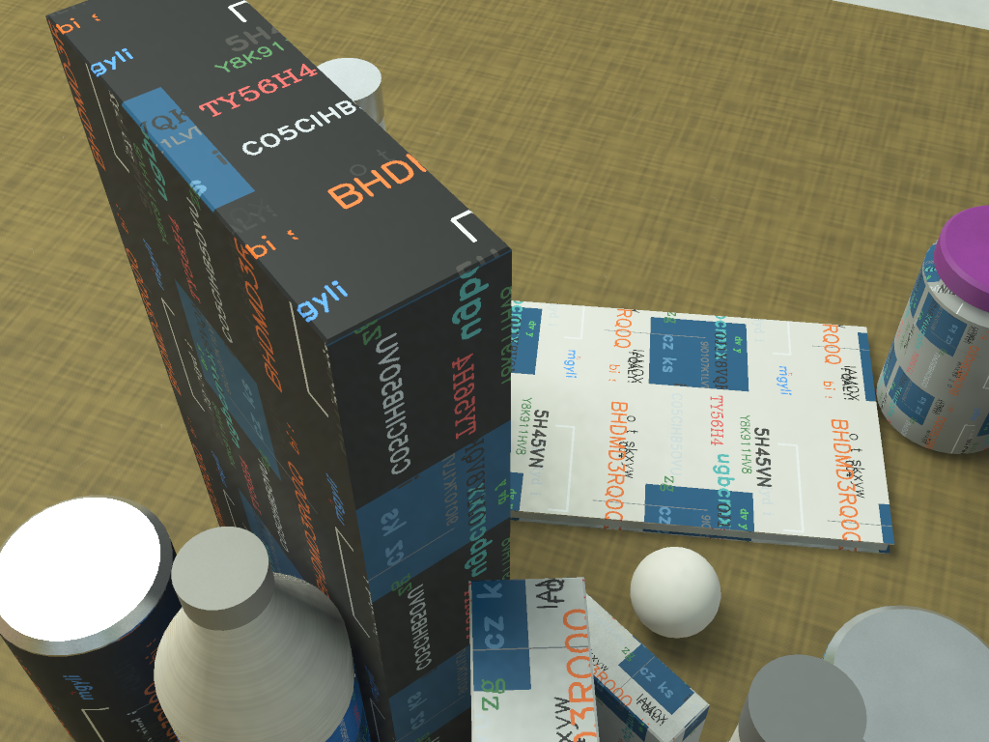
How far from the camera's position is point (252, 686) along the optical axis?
38.0 cm

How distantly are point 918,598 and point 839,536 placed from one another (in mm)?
47

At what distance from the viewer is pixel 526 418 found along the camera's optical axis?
2.107 ft

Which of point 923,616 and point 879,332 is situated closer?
point 923,616

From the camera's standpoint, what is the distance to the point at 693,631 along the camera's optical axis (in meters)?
0.55

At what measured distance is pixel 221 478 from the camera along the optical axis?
52.0 cm

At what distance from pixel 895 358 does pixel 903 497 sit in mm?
73

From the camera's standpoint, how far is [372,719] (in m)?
0.48

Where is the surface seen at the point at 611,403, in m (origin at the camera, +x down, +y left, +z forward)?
(0.018, -0.065, 0.649)

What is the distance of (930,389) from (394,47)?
48.4cm

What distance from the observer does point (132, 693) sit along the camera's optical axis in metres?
0.48

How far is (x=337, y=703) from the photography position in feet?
1.33

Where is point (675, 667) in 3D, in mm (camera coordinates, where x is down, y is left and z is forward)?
(141, -86, 557)

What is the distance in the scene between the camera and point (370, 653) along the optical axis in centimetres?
42.0

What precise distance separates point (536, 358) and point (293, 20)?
0.40 metres

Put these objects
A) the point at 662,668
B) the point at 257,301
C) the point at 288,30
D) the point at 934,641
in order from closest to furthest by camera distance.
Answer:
1. the point at 257,301
2. the point at 662,668
3. the point at 934,641
4. the point at 288,30

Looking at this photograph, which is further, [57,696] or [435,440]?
[57,696]
